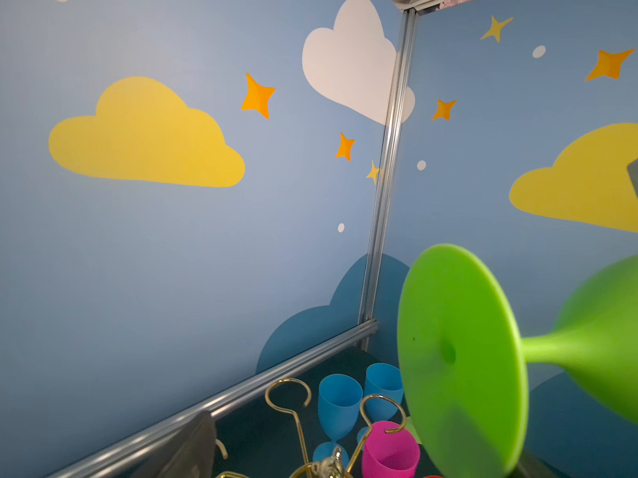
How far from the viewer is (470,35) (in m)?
0.650

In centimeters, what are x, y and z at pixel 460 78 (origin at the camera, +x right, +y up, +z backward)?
(34.6, 36.0, -67.0)

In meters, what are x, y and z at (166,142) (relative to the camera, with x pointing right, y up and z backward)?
(-0.224, 0.131, -0.428)

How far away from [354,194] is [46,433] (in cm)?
71.9

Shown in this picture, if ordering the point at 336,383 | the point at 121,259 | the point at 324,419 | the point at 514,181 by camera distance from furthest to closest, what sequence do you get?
the point at 514,181 > the point at 336,383 > the point at 324,419 > the point at 121,259

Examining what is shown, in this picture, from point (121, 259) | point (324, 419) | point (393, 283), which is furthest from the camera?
point (393, 283)

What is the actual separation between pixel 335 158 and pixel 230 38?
29.9cm

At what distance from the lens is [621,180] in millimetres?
480

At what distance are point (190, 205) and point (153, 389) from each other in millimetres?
315

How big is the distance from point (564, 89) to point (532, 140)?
0.300ft

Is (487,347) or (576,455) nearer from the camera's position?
(487,347)

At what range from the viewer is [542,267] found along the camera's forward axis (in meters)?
0.567

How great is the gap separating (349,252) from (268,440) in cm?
48.1

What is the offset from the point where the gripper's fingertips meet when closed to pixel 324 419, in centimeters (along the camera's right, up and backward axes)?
(0.5, -24.6, -37.2)

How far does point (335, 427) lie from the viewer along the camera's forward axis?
17.83 inches

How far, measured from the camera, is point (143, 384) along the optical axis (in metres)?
0.467

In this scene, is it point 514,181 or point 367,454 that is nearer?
point 367,454

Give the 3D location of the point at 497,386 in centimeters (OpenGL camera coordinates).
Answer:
(5.1, -3.9, -7.0)

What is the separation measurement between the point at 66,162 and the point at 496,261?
2.638ft

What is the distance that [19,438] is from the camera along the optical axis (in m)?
0.368

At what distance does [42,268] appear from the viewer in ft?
1.184

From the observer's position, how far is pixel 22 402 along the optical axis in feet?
1.201

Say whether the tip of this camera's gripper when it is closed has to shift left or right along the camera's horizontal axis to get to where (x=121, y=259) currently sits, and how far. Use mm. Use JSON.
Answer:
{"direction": "left", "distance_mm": 294}

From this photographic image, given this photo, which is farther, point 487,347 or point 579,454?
point 579,454

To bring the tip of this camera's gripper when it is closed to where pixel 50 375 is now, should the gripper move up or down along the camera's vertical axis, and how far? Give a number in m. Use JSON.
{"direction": "down", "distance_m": 0.117}

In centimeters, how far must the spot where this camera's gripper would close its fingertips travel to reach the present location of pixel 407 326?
5.8

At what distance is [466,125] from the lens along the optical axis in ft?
2.178
